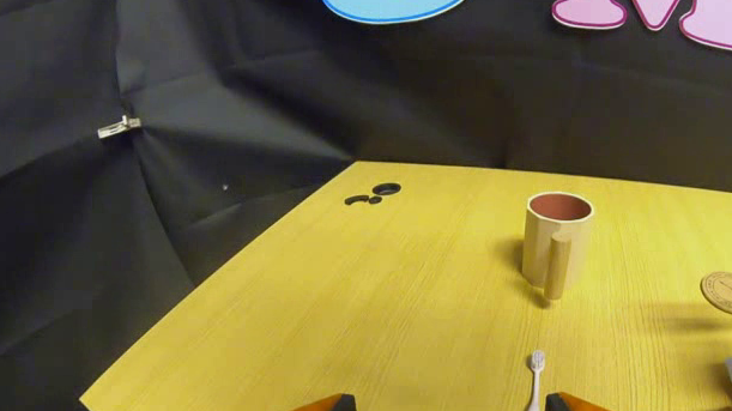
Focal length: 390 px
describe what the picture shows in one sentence A yellowish wooden table against black sheeting holds a beige mug with a reddish interior, a thin white utensil and a round disc-like item, with orange and black gripper tips at the bottom edge.
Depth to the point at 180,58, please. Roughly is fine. Approximately 71 centimetres.
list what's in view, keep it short mug, small white utensil, round tan disc, wooden table, black sheeting, gripper tips
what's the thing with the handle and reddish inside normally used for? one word Drinking
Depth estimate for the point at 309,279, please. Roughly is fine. Approximately 47 centimetres.
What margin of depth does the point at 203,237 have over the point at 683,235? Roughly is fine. Approximately 36 centimetres.
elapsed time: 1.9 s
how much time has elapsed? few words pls 1.9 s
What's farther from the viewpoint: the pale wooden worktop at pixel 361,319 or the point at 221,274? The point at 221,274.
